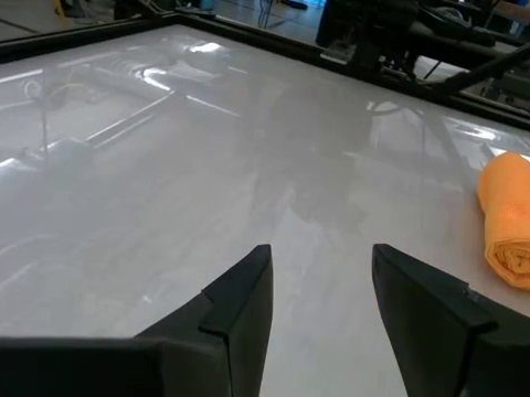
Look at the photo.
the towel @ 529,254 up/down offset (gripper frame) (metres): down: 0.063
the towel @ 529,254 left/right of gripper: right
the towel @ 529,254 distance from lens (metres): 0.247
